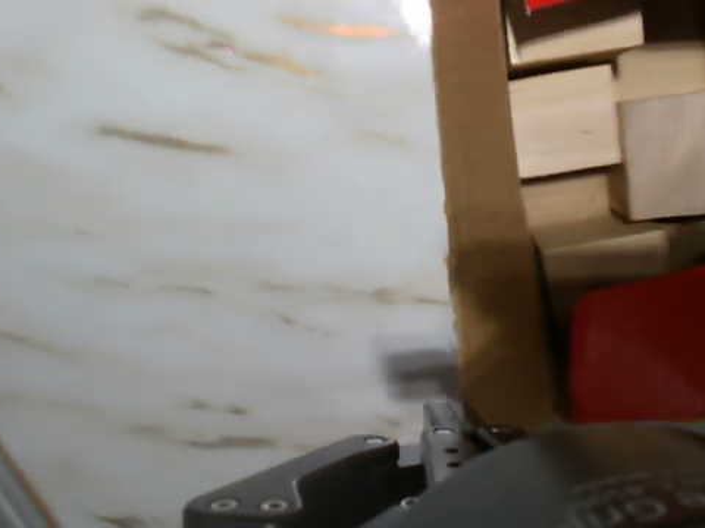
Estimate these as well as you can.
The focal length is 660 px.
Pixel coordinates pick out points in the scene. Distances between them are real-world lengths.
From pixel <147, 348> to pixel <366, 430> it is 16.0 centimeters.
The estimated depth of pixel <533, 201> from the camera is 39.3 centimeters.
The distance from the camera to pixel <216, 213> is 42.8 centimeters.
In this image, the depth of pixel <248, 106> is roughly 41.0 centimeters.
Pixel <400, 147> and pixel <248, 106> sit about 9.7 centimeters from each other.
